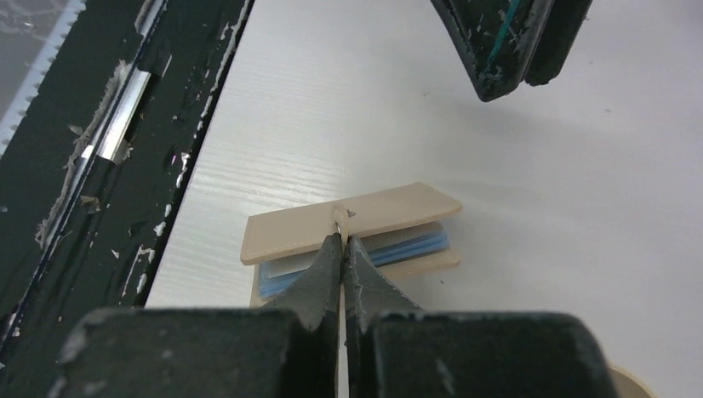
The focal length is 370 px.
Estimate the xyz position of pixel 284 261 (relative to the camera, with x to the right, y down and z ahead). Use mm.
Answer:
(-29, 27, 159)

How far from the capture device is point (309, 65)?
271 millimetres

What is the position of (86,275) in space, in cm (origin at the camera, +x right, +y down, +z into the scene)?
(-15.8, 4.5, 21.5)

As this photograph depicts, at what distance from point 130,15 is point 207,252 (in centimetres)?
19.0

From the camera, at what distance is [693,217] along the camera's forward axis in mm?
253

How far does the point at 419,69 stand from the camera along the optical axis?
275 millimetres

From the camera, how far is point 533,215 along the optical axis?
0.806 ft

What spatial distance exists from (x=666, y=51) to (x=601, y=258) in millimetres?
188

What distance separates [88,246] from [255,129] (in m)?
0.126

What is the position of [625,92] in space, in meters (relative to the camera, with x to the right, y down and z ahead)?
(0.209, -0.081, 0.281)

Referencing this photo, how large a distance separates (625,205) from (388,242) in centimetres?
19.1

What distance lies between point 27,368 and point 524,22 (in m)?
0.285

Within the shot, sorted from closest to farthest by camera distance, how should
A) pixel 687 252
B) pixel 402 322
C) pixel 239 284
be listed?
pixel 402 322, pixel 239 284, pixel 687 252

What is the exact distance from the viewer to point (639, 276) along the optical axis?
23.8 centimetres

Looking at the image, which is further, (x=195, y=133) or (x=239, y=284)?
(x=195, y=133)

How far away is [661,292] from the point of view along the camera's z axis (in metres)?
0.236

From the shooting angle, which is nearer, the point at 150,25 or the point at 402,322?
the point at 402,322

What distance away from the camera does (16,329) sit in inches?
7.99

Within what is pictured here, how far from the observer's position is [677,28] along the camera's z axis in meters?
0.303

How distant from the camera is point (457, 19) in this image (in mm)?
116

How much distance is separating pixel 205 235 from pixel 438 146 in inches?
6.51

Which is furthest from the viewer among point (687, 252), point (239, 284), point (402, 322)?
point (687, 252)

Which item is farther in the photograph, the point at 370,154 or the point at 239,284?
the point at 370,154
